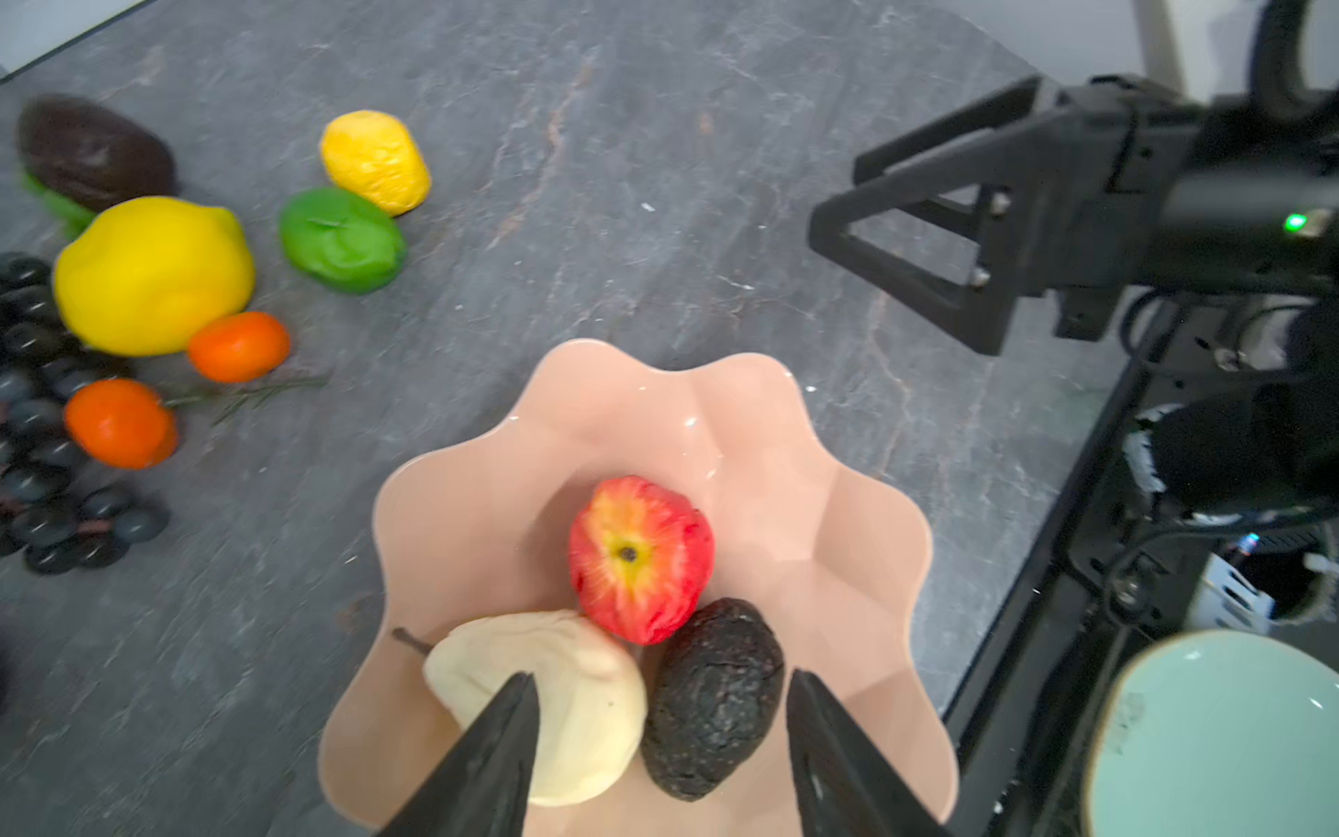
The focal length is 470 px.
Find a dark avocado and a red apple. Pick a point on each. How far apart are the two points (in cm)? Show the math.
Dark avocado: pixel (718, 687), depth ~ 19.3 cm
Red apple: pixel (639, 545), depth ~ 19.6 cm
Offset in the image plane ~ 6.3 cm
Depth offset = 19.6 - 19.3 = 0.3 cm
Straight-line distance = sqrt(offset in the image plane**2 + depth offset**2) = sqrt(6.3**2 + 0.3**2) = 6.3 cm
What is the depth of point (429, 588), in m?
0.211
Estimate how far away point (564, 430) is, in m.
0.241
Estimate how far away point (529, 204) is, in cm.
32.6
